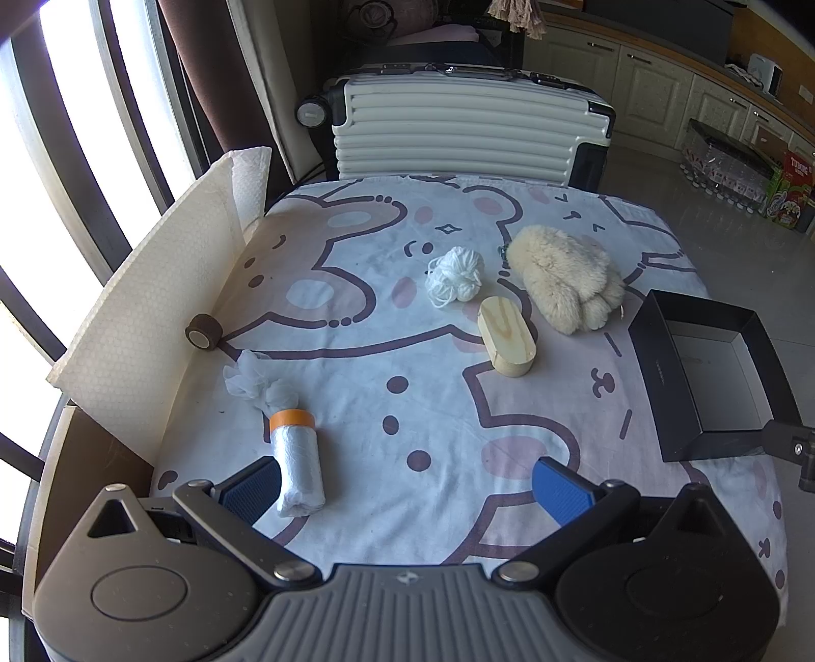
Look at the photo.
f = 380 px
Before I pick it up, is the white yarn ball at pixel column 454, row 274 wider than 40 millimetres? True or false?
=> true
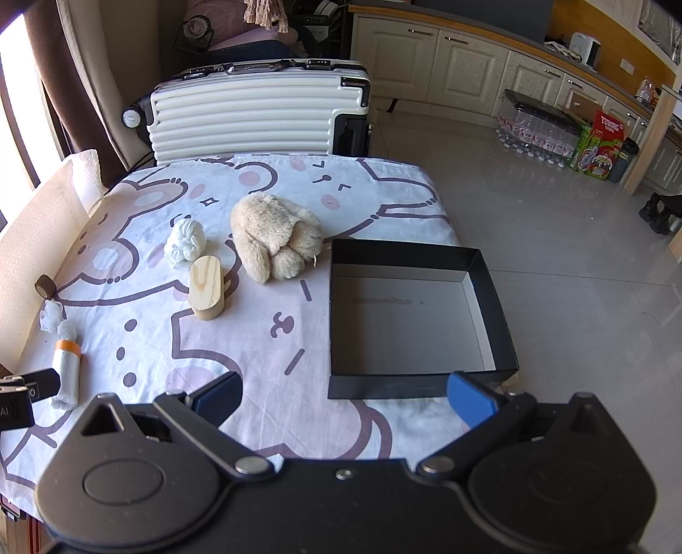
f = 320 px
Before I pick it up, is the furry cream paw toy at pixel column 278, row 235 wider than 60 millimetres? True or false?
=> true
